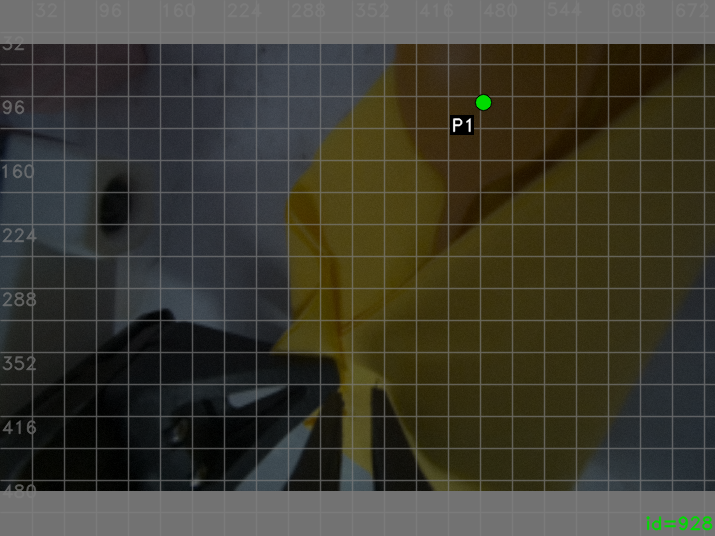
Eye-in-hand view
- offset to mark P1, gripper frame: Right: 31mm, up: 92mm, forward: 5mm
